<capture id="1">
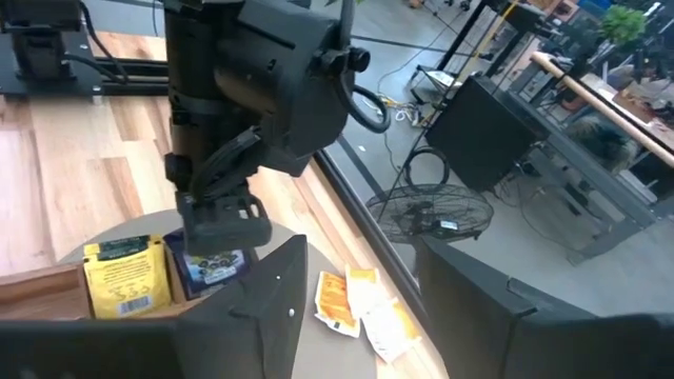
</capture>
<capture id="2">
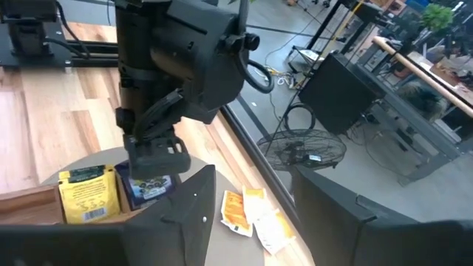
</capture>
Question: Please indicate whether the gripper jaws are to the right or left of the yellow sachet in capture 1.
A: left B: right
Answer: B

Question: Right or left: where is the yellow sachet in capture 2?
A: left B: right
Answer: A

